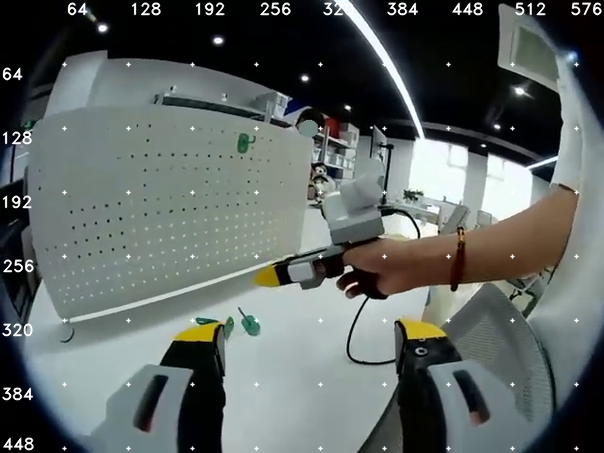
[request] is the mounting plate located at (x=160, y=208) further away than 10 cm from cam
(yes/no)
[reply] Yes
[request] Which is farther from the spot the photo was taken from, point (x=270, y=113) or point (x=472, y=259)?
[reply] That would be point (x=270, y=113).
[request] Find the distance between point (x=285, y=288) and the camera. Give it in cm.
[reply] Its depth is about 45.2 cm.
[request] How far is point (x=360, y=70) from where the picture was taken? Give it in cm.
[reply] Depth: 243.2 cm.
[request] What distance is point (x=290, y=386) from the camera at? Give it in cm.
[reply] That's 20.8 cm.
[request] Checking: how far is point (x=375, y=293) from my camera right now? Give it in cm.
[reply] 23.7 cm or so.
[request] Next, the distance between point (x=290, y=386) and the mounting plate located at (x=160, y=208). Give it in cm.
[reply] That's roughly 35.6 cm.
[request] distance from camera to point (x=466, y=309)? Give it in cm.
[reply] That's 22.0 cm.
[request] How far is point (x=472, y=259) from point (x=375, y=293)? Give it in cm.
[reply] Best guess: 12.9 cm.
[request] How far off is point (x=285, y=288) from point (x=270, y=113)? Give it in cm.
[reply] My estimate is 274.9 cm.
